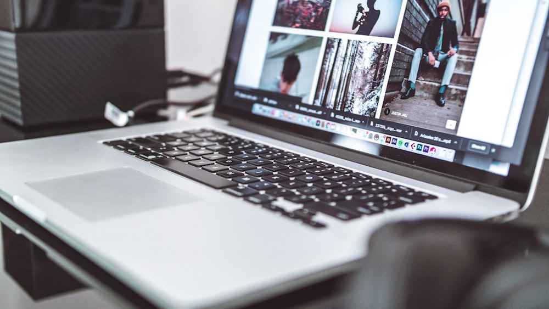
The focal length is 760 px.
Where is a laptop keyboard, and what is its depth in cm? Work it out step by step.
Pixel: (271, 175)
Endpoints: (104, 142), (436, 197)
Span in pixels = sqrt((436 - 104)^2 + (197 - 142)^2) = 337 px
True span: about 27.0 cm
Distance = focal length * true span / span in pixels = 760 * 27.0 / 337 = 60.9 cm
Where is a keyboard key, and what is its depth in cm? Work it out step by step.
Pixel: (194, 173)
Endpoints: (155, 159), (235, 185)
Span in pixels = sqrt((235 - 155)^2 + (185 - 159)^2) = 84 px
True span: about 6.8 cm
Distance = focal length * true span / span in pixels = 760 * 6.8 / 84 = 61.5 cm
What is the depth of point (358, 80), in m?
0.666
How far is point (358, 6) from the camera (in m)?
0.676
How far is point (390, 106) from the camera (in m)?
0.642
